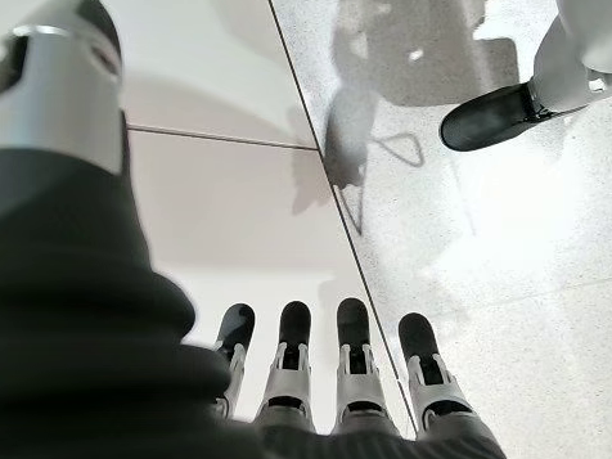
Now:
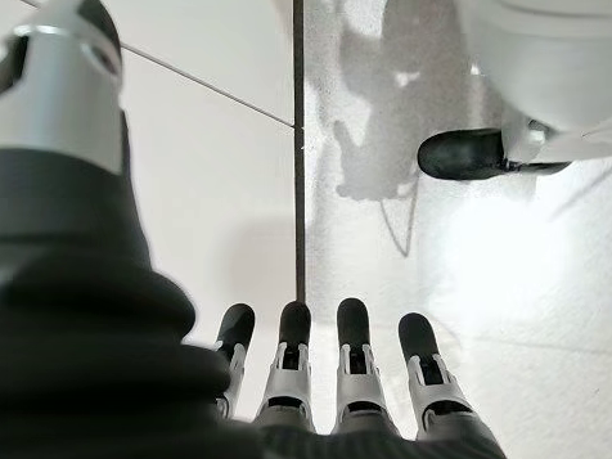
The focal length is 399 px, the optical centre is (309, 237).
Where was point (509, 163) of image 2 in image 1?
[543, 114]
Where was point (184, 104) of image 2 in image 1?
[243, 169]
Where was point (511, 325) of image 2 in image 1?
[588, 267]
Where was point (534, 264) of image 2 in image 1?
[591, 201]
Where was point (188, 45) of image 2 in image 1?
[228, 113]
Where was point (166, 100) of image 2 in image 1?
[231, 172]
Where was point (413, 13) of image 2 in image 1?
[391, 4]
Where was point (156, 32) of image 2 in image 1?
[205, 114]
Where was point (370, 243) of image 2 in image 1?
[421, 233]
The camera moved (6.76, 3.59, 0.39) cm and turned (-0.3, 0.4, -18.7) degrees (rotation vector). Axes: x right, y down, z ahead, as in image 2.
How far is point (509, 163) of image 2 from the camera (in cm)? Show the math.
Same point in image 1: (543, 114)
Lens distortion: too large to triangulate
Depth ≈ 52.3 cm
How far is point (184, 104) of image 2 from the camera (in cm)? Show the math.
Same point in image 1: (243, 169)
Lens distortion: small
Corrected for the turn = (243, 169) rotated by (0.3, -0.4, 18.7) degrees = (266, 149)
Disparity in x = 266 - 184 = 82 px
Pixels from centre = 266 - 309 = -43 px
Depth = (focal length · move right - pixels from centre · move ahead) / disparity = (399 · 6.76 - (-43) · 0.39) / 82 = (2697.24 - (-16.77)) / 82 = 2714.01 / 82 = 33.1 cm
